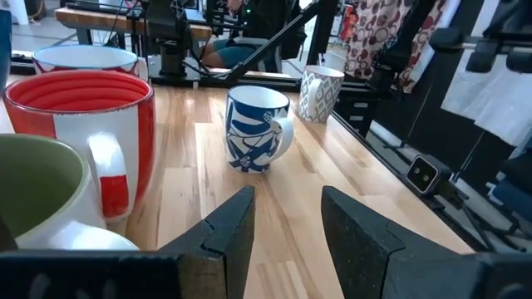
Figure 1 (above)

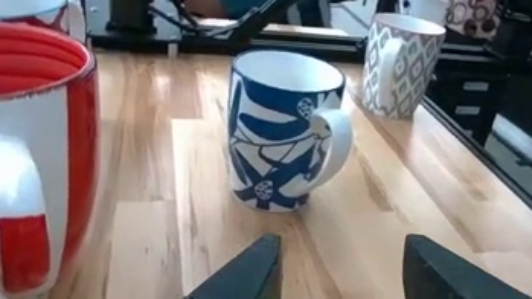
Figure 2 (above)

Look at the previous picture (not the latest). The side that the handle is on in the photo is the left.
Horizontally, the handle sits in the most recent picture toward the left.
